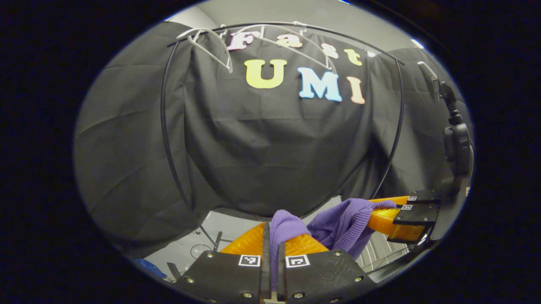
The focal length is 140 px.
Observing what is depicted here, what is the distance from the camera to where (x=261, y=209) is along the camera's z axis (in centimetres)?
89.2

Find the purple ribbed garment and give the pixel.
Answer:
[338, 223]

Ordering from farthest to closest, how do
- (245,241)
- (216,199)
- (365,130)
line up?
1. (216,199)
2. (365,130)
3. (245,241)

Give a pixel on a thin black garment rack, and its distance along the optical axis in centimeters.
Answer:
(164,126), 31.0 centimeters

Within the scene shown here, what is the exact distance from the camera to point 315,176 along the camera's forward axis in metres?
0.80

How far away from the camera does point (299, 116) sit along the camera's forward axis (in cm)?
71.7

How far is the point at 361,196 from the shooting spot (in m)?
0.84

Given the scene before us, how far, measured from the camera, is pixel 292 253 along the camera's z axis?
0.220ft

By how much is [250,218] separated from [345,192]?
739 millimetres

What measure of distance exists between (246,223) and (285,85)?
1.06 metres

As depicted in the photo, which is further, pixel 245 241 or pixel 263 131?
pixel 263 131

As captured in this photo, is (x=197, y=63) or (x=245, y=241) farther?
(x=197, y=63)

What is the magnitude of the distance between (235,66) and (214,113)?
347mm

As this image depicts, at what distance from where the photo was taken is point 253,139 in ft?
2.45

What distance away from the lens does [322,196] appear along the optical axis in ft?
2.82

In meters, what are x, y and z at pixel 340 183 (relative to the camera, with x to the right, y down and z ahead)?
(0.485, 0.235, 0.818)

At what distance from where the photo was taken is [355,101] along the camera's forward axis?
69.1 centimetres

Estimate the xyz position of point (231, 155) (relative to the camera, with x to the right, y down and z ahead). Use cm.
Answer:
(-23.1, 1.6, 79.0)

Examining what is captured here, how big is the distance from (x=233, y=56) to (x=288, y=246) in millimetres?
924
